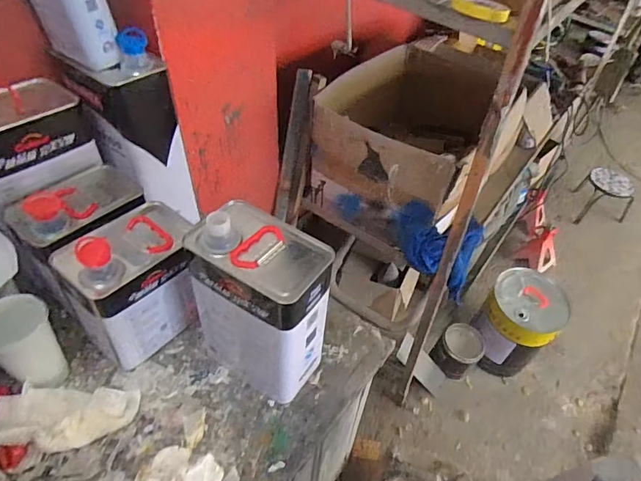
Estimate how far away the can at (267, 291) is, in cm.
62.7
